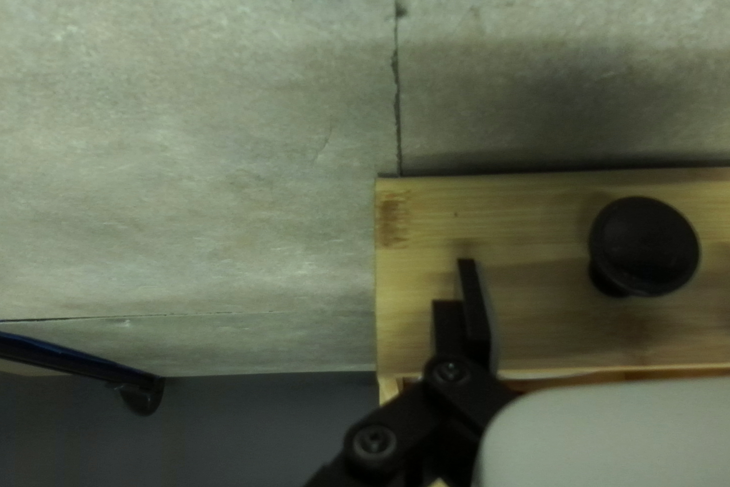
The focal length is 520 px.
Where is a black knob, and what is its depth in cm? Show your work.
Pixel: (643, 245)
Edge pixels: (588, 246), (699, 246)
Size in pixels = 699 - 588 = 111 px
Real size ≈ 3.3 cm
Depth = focal length * real size / size in pixels = 520 * 3.3 / 111 = 15.5 cm
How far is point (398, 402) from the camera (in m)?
0.11
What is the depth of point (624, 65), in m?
0.14
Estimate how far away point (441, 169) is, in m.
0.19
